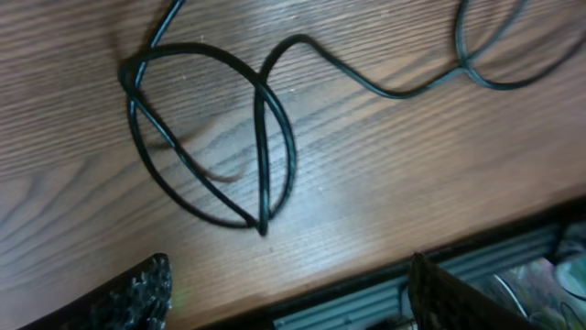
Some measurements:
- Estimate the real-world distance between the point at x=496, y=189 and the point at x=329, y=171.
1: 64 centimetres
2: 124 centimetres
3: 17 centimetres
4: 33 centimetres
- 3
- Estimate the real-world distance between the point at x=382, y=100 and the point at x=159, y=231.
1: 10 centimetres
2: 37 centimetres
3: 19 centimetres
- 3
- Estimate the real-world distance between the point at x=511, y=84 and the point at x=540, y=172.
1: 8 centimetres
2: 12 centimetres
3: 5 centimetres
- 2
